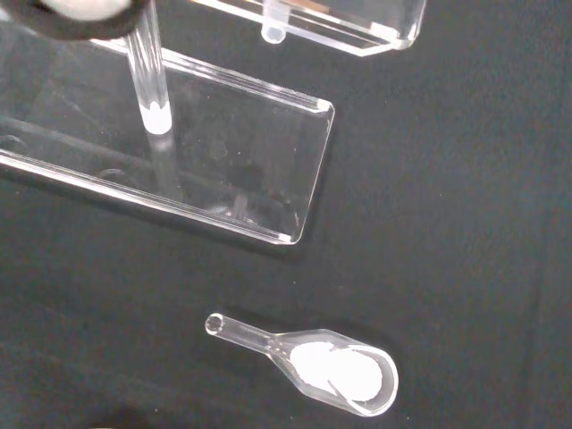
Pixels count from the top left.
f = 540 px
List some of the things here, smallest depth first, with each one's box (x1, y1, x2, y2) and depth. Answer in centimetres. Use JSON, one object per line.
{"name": "clear glass tube", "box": [125, 0, 172, 135], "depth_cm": 25.7}
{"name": "glass weighing funnel", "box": [206, 314, 399, 417], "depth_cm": 29.9}
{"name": "white powder", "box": [290, 342, 383, 401], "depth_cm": 30.0}
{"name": "white powder", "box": [139, 101, 172, 135], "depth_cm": 30.9}

